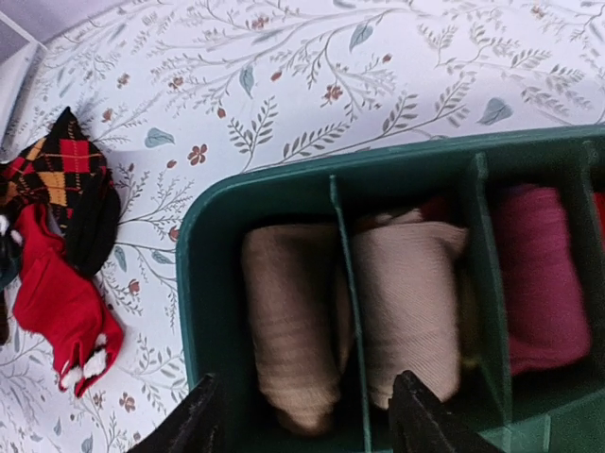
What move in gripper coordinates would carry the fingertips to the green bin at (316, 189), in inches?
In the gripper frame, the offset from the fingertips to the green bin at (316, 189) is 0.1 inches right, 1.7 inches up and 2.5 inches forward.

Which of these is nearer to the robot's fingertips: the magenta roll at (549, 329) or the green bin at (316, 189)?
The green bin is the nearer one.

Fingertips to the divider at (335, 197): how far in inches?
2.9 inches.

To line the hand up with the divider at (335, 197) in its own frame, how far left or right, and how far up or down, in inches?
The alignment correction needed for the divider at (335, 197) in the gripper frame is 0.4 inches right and 1.7 inches up.

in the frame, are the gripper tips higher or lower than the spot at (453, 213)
The gripper tips are lower in the frame.

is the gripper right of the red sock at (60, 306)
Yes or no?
Yes.

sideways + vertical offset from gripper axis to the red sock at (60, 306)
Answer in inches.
The sideways and vertical offset from the gripper's axis to the red sock at (60, 306) is 8.1 inches left and 2.5 inches down.

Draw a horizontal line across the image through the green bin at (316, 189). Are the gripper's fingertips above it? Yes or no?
No.

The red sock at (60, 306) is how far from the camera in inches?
The red sock at (60, 306) sits about 8.3 inches away.

